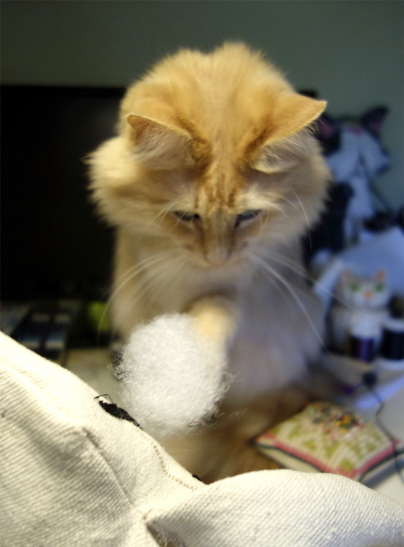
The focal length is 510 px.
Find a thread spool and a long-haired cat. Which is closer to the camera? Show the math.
Thread spool: pixel (363, 340), depth ~ 52.4 cm
Long-haired cat: pixel (217, 227), depth ~ 38.4 cm
Depths: 38.4 < 52.4
Closer to the camera: long-haired cat
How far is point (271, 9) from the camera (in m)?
0.423
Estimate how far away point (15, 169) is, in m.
0.463
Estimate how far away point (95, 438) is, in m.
0.278
